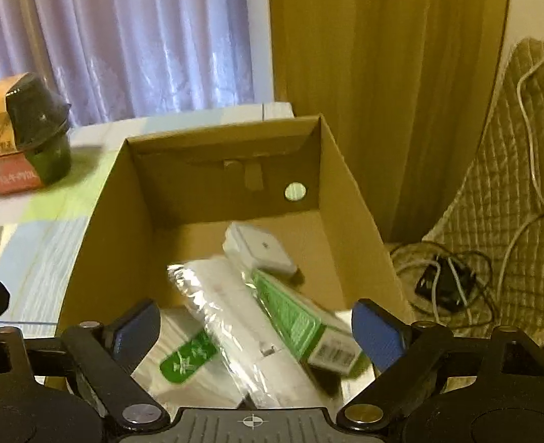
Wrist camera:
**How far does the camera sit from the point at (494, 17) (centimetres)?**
roughly 59.7 centimetres

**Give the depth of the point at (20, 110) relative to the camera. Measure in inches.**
roughly 17.0 inches

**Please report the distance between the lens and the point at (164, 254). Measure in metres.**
roughly 0.420 metres

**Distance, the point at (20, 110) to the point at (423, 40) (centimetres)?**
roughly 70.7 centimetres

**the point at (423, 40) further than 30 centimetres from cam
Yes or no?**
yes

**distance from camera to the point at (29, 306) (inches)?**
roughly 14.4 inches

